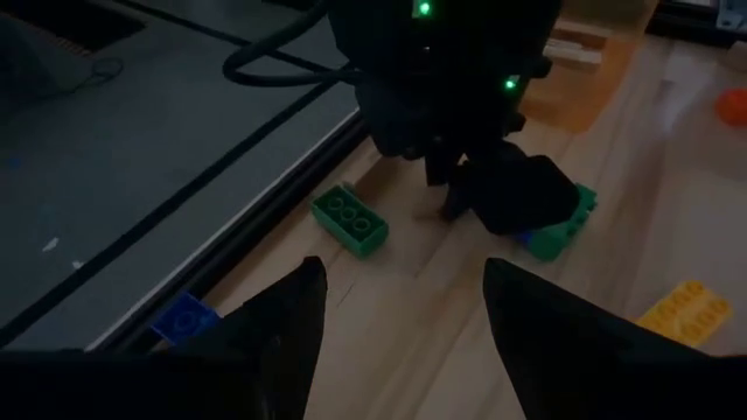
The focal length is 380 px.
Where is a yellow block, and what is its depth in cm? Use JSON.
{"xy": [691, 313], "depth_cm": 24.9}
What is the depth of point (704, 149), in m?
0.377
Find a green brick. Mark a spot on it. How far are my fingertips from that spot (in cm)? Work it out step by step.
Where the fingertips would meet: pixel (411, 279), depth ≈ 11.0 cm
Green brick: pixel (341, 211), depth ≈ 32.0 cm
Forward = object depth - fingertip depth = 32.0 - 11.0 = 21.0 cm
Right of the fingertips ≈ -3.9 cm
Down from the fingertips ≈ -2.0 cm
Total distance = sqrt(forward^2 + right^2 + down^2) = sqrt(21.0^2 + (-3.9)^2 + (-2.0)^2) = 21.5 cm
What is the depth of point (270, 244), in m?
0.325
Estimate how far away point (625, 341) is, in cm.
6.2
